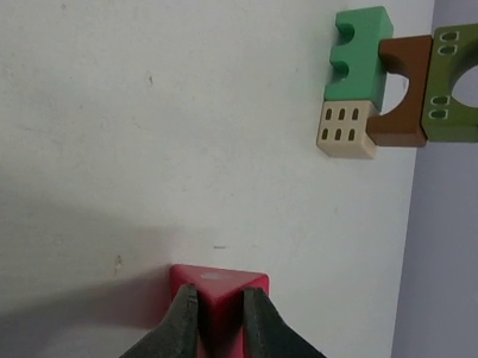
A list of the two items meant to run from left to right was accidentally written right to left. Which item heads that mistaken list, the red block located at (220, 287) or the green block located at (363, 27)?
The green block
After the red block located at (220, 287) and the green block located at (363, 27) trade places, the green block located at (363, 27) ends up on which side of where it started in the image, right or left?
Left
